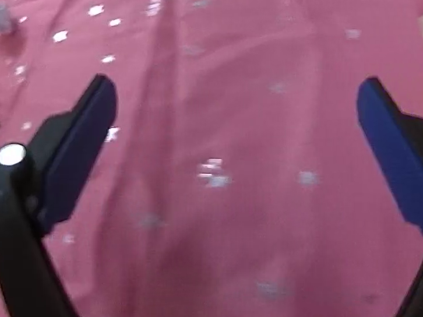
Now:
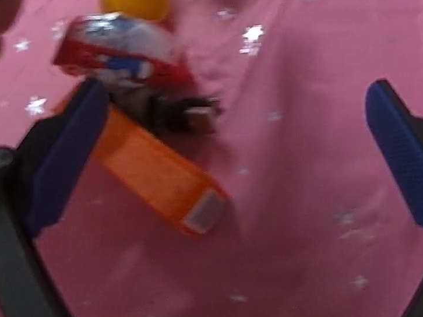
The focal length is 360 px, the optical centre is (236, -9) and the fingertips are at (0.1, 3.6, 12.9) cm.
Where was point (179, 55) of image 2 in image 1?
out of view
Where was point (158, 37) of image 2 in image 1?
out of view
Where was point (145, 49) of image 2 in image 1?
out of view
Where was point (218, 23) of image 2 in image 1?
[3, 69]
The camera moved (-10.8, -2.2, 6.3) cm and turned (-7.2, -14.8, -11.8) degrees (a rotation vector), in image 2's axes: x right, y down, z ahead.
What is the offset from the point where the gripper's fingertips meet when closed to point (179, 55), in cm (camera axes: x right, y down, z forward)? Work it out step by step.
Match in image 1: out of view, so can't triangulate
Estimated depth: about 16.5 cm
Right of the camera = (x - centre x) * depth / focal length = (179 - 236) * 16.5 / 360 = -2.6 cm
Down from the camera = (y - centre y) * depth / focal length = (55 - (-9)) * 16.5 / 360 = 2.9 cm
Offset = (right, down, depth) - fingertips = (-2.6, 2.9, 16.5) - (0.1, 3.6, 12.9) = (-2.7, -0.7, 3.6) cm
If I closed now, would that point be between the fingertips? no
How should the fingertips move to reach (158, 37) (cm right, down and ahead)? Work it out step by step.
Match in image 1: out of view, so can't triangulate
Estimated depth: about 15.9 cm
Right of the camera = (x - centre x) * depth / focal length = (158 - 236) * 15.9 / 360 = -3.4 cm
Down from the camera = (y - centre y) * depth / focal length = (37 - (-9)) * 15.9 / 360 = 2.0 cm
Offset = (right, down, depth) - fingertips = (-3.4, 2.0, 15.9) - (0.1, 3.6, 12.9) = (-3.5, -1.6, 3.0) cm
If I closed now, would that point be between the fingertips? no
